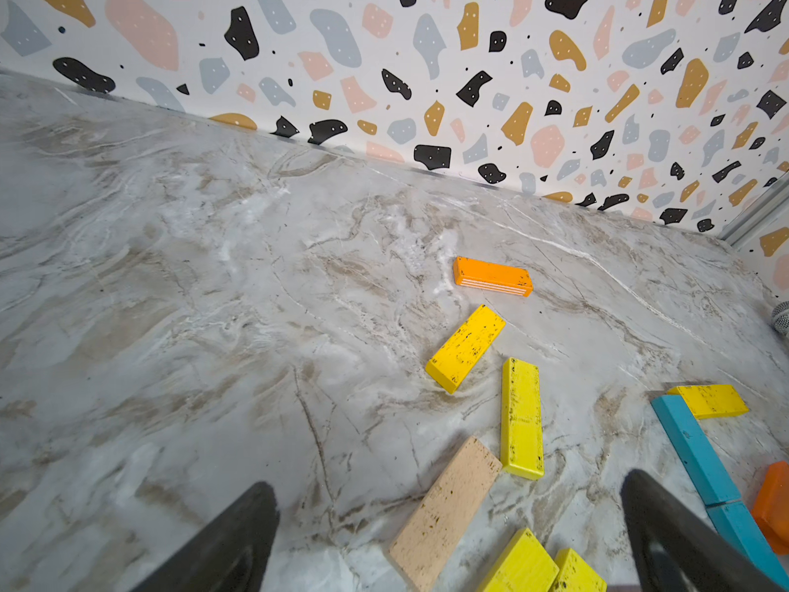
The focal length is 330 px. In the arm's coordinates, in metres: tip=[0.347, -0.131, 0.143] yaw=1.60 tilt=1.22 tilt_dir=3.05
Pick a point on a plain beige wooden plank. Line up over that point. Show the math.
Plain beige wooden plank: at (427, 539)
Where the gripper would land: (364, 562)
Gap right in the picture: about 0.034 m
Gap up in the picture: about 0.010 m
Picture right, in the arm's axes = (cos(yaw), sin(yaw)) = (cos(1.60), sin(1.60)) = (-0.029, 1.000)
Picture up, in the arm's axes = (-sin(yaw), cos(yaw)) = (-1.000, -0.029)
Move = gap right * picture right + gap up * picture up = 0.034 * (-0.029, 1.000) + 0.010 * (-1.000, -0.029) = (-0.011, 0.034) m
Target = tip + move = (0.347, -0.131) + (-0.011, 0.034) = (0.336, -0.097) m
Distance to move = sqrt((-0.011)^2 + 0.034^2) = 0.036 m
Lined up before moving (within 0.02 m)? 0.036 >= 0.02, so no
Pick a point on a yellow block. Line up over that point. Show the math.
Yellow block: at (457, 356)
Where the gripper would land: (364, 562)
Gap right in the picture: about 0.056 m
Gap up in the picture: about 0.130 m
Picture right, in the arm's axes = (cos(yaw), sin(yaw)) = (cos(1.60), sin(1.60)) = (-0.029, 1.000)
Picture up, in the arm's axes = (-sin(yaw), cos(yaw)) = (-1.000, -0.029)
Move = gap right * picture right + gap up * picture up = 0.056 * (-0.029, 1.000) + 0.130 * (-1.000, -0.029) = (-0.132, 0.052) m
Target = tip + move = (0.347, -0.131) + (-0.132, 0.052) = (0.215, -0.079) m
Distance to move = sqrt((-0.132)^2 + 0.052^2) = 0.142 m
Lined up before moving (within 0.02 m)? 0.142 >= 0.02, so no
